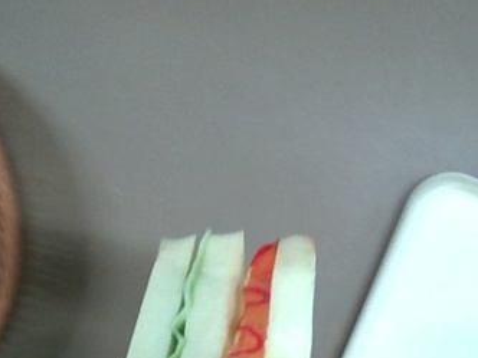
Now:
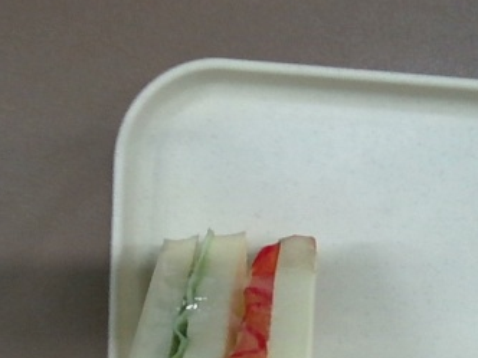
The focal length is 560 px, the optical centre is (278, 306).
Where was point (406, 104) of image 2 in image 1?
out of view
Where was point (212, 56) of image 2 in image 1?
[460, 171]
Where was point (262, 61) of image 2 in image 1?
out of view
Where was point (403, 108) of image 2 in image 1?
out of view
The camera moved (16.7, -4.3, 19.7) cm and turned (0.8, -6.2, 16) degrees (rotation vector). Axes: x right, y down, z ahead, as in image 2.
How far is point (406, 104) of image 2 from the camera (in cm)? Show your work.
Match in image 1: out of view, so can't triangulate
Depth ≈ 19.5 cm
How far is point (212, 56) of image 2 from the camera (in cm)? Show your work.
Match in image 1: (460, 171)
Lens distortion: small
Without the rotation = (460, 171) rotated by (-0.8, 6.2, -16) degrees = (482, 119)
Disparity in x = 482 − 212 = 270 px
Pixels from centre = 482 − 278 = 204 px
Depth = (focal length × move right − pixels from centre × move ahead) / disparity = (560 × 16.7 − 204 × 19.7) / 270 = (9352 − 4018.8) / 270 = 5333.2 / 270 = 19.8 cm
